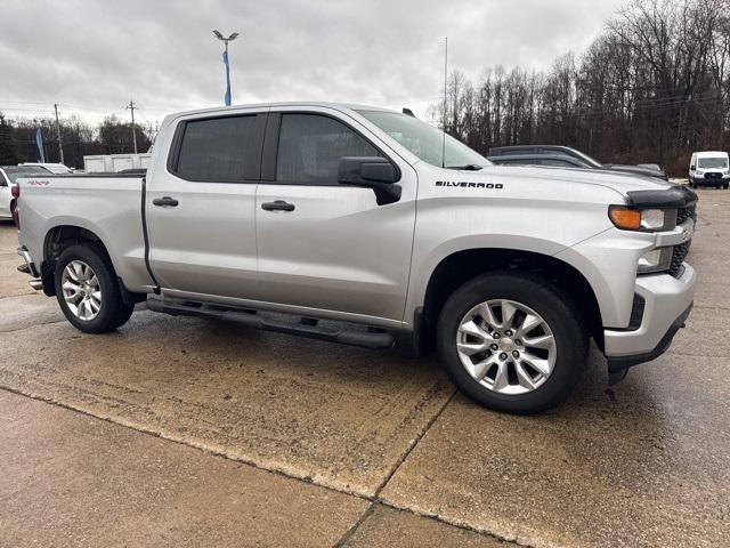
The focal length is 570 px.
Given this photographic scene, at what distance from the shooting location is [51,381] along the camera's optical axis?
411 centimetres

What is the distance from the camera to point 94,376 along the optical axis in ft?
13.8

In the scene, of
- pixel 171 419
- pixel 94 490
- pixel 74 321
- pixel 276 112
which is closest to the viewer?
pixel 94 490

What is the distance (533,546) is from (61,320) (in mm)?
5284

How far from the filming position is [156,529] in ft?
7.94

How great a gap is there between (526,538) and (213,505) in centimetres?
137

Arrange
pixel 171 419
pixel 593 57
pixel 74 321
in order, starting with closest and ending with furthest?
pixel 171 419, pixel 74 321, pixel 593 57

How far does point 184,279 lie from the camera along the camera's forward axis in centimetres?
450

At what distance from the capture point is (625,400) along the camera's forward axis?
3.65 metres

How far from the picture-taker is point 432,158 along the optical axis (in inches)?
152

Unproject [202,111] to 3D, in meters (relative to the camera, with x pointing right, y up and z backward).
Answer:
(-1.30, 1.30, -4.53)

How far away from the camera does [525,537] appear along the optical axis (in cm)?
232

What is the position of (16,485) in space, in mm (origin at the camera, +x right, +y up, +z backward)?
(-1708, -1037, -2783)

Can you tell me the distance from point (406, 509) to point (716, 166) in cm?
3636

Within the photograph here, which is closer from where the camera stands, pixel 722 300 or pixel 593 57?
pixel 722 300

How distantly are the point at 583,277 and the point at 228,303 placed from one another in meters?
2.60

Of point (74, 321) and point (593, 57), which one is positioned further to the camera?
point (593, 57)

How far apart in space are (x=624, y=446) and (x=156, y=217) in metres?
3.63

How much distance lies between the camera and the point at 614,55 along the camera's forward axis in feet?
216

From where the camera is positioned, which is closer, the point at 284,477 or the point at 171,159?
the point at 284,477

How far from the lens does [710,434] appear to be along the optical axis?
3154 millimetres

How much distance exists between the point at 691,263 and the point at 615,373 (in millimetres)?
6270

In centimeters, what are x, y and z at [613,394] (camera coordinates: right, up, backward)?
(163, -79, -374)
